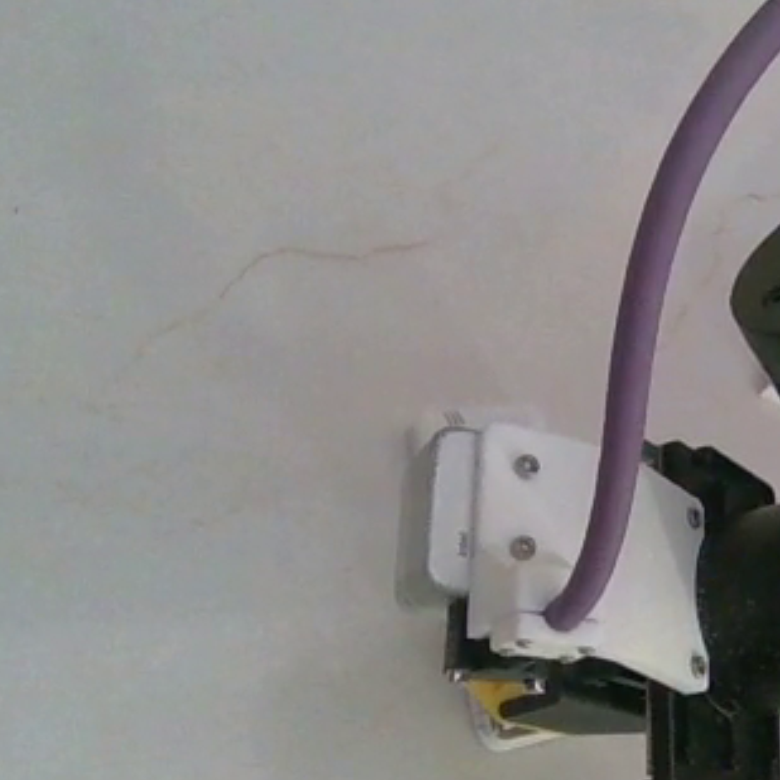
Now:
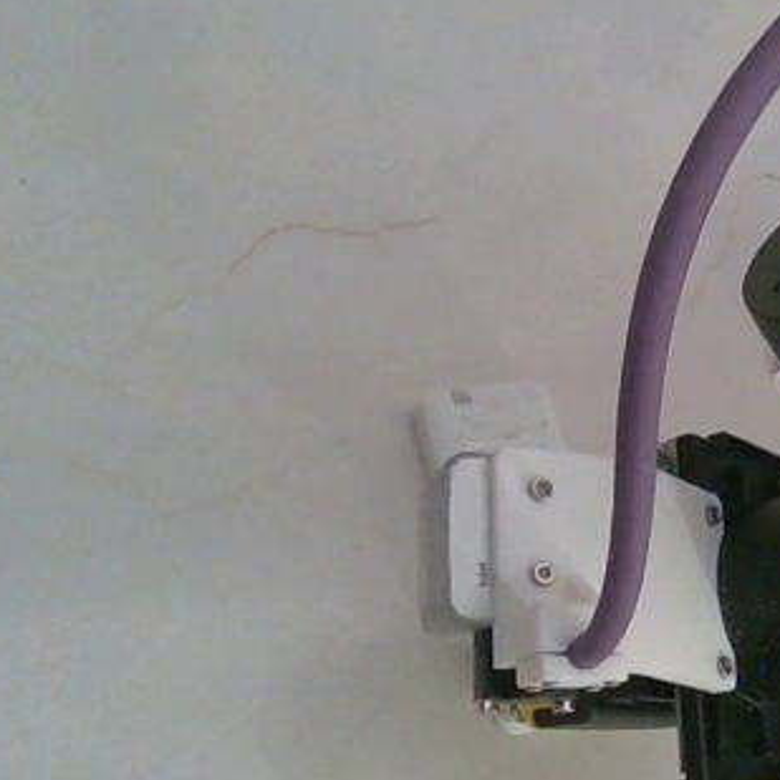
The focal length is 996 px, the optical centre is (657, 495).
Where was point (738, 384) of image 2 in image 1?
[724, 404]
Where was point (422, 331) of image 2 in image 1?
[412, 352]
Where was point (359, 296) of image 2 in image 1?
[349, 318]
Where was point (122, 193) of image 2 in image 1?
[116, 218]
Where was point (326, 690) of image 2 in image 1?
[317, 707]
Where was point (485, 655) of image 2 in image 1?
moved
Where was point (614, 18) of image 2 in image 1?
[601, 44]
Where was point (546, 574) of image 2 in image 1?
moved
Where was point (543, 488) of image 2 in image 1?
moved
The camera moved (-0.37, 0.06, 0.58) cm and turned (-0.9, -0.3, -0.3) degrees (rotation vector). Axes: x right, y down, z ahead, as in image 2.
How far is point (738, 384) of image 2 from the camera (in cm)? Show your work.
In image 1: (724, 404)
Lens distortion: small
Without the rotation = (724, 404) rotated by (0.9, 0.3, 0.3) degrees = (730, 389)
Parallax in x = 730 − 738 = -8 px, too small to triangulate
Estimated depth ≈ 45.9 cm
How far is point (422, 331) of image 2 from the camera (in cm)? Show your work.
In image 1: (412, 352)
Lens distortion: small
Without the rotation = (412, 352) rotated by (0.9, 0.3, 0.3) degrees = (418, 335)
Parallax in x = 418 − 422 = -4 px, too small to triangulate
Estimated depth ≈ 39.3 cm
